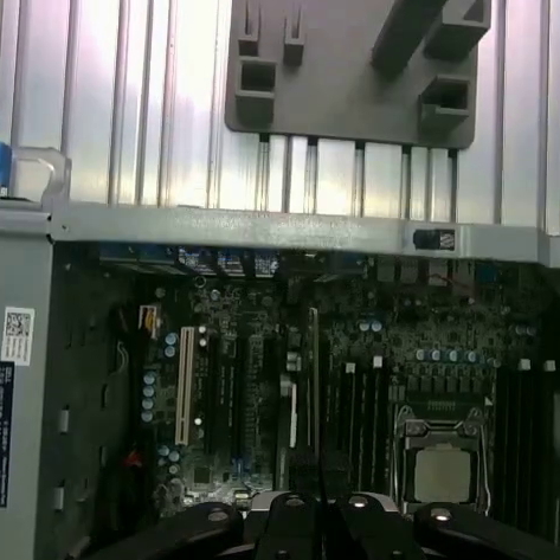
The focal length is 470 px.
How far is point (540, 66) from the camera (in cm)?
40.2
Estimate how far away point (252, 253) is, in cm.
24.4
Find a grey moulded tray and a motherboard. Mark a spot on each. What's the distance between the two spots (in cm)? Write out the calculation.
Grey moulded tray: at (353, 70), depth ~ 38.5 cm
Motherboard: at (263, 360), depth ~ 35.6 cm
Gap in the image plane ~ 24.6 cm
Depth gap = 38.5 - 35.6 = 2.9 cm
Straight-line distance = sqrt(gap in the image plane**2 + depth gap**2) = sqrt(24.6**2 + 2.9**2) = 24.8 cm
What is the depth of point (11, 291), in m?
0.207
